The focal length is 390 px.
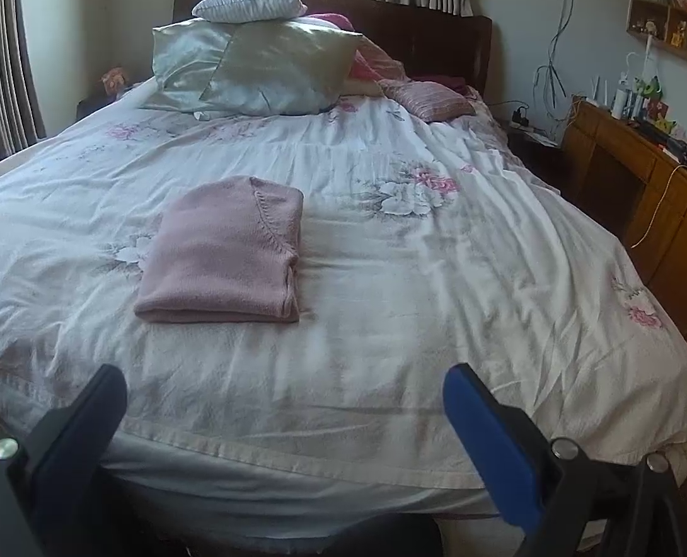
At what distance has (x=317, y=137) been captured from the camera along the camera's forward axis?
101.9cm

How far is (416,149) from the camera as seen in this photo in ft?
3.496

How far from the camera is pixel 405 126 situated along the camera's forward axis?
120.5 cm

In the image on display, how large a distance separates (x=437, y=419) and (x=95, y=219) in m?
0.650

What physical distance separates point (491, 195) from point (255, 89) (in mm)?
800

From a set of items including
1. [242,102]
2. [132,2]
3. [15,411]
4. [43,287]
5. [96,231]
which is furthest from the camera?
[132,2]

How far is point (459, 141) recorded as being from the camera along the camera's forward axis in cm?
116.7

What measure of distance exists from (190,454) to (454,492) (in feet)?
1.048

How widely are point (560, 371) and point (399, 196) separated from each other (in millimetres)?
473

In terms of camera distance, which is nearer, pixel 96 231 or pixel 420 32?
pixel 96 231

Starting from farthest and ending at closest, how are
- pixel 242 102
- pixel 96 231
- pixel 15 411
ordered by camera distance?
pixel 242 102
pixel 96 231
pixel 15 411

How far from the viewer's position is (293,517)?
421 millimetres

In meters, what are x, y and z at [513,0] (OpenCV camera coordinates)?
(1.102, -1.625, 1.719)

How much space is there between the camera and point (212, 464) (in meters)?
0.393

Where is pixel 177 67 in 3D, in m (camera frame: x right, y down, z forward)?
(-0.579, -0.770, 1.160)

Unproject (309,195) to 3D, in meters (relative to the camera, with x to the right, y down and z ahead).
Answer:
(-0.065, -0.162, 0.741)

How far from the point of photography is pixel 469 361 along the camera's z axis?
1.598ft

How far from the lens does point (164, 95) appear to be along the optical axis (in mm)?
1147

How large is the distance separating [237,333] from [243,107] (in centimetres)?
92.3

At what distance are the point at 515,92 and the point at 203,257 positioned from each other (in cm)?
236.7

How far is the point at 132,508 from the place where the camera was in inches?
17.38

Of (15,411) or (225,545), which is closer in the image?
(15,411)

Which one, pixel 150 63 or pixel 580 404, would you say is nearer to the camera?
pixel 580 404
